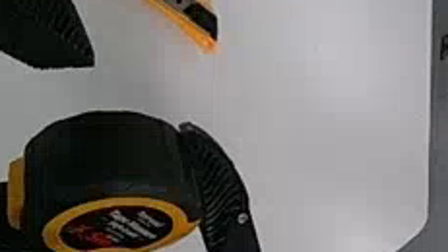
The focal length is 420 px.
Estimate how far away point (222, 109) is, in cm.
46.6
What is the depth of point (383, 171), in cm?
69.2
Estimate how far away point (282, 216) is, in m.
0.61
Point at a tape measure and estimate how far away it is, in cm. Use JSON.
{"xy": [103, 194], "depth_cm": 14.6}
